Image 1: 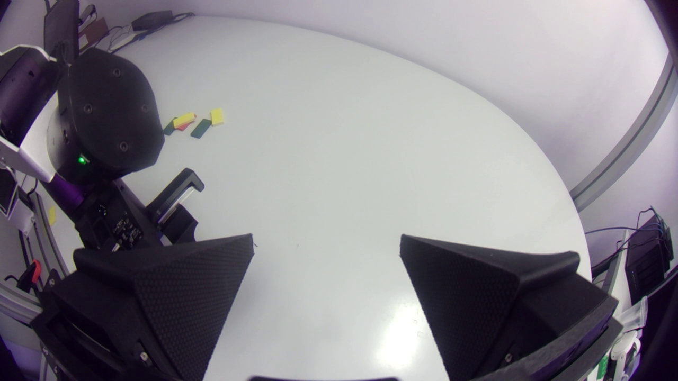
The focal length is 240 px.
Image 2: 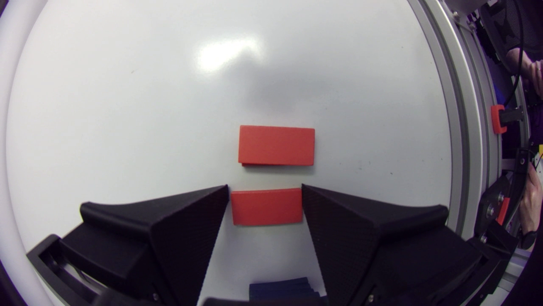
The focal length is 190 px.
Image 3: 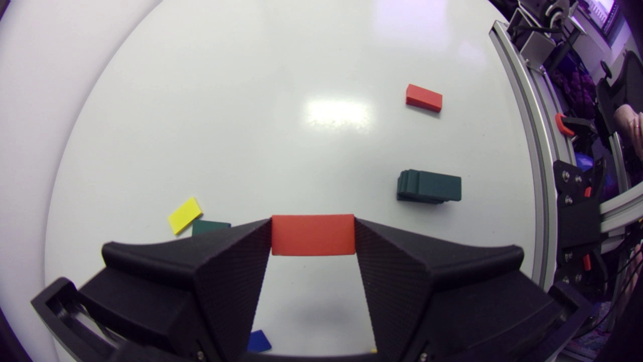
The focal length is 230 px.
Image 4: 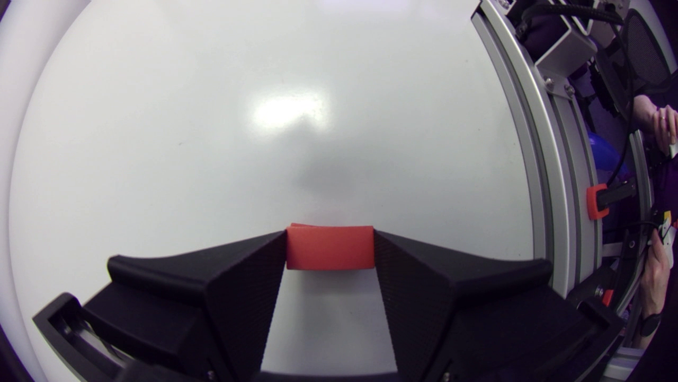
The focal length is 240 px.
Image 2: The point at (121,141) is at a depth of 116 millimeters.
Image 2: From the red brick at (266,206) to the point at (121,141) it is 115 millimeters.
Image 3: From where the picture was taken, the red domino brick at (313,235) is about 139 millimeters away.
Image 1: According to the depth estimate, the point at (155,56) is 543 millimeters from the camera.
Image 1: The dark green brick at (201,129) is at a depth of 372 millimeters.
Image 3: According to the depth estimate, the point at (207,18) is 352 millimeters from the camera.
